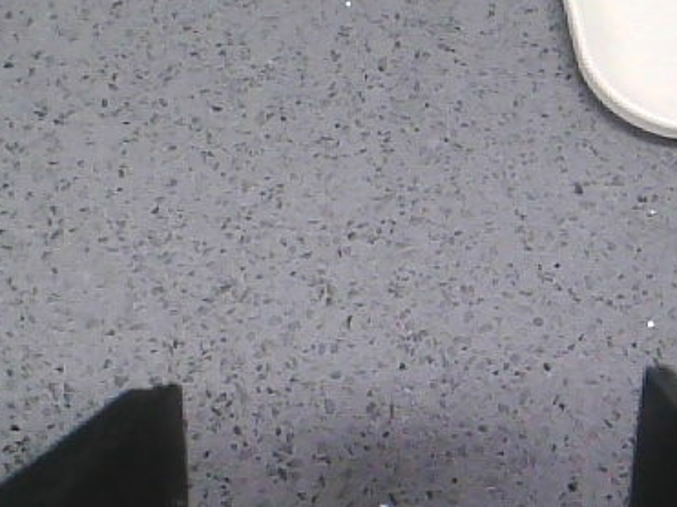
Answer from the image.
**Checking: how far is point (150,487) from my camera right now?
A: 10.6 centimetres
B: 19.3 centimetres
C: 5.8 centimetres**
A

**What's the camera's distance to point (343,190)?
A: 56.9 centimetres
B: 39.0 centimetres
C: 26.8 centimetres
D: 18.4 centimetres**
C

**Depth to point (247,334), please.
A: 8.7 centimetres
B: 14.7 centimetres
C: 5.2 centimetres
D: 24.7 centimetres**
D

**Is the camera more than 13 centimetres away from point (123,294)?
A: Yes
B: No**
A

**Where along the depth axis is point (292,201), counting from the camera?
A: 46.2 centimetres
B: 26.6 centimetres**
B

